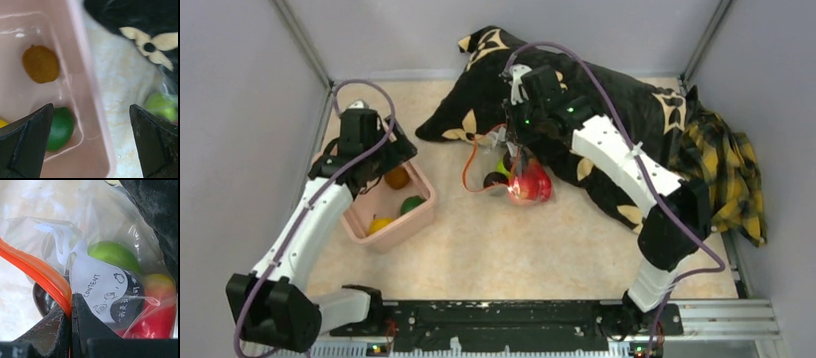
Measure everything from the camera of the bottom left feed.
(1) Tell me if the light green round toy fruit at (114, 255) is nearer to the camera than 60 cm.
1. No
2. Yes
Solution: 2
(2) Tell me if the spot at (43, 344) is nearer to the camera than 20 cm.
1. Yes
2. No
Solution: 1
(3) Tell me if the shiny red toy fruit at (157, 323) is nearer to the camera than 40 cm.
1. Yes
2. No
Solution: 1
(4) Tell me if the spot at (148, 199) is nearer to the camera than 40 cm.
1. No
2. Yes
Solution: 2
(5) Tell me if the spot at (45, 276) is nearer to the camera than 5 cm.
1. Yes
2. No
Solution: 2
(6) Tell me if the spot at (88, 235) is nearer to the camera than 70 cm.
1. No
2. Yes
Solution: 2
